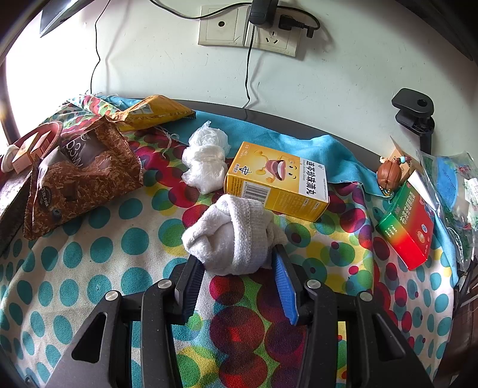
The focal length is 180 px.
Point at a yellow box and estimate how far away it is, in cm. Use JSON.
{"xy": [289, 184], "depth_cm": 14.4}
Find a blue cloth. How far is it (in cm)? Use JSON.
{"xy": [324, 150], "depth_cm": 19.6}
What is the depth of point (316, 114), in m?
0.285
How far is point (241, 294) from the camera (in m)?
0.113
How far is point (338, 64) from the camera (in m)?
0.204
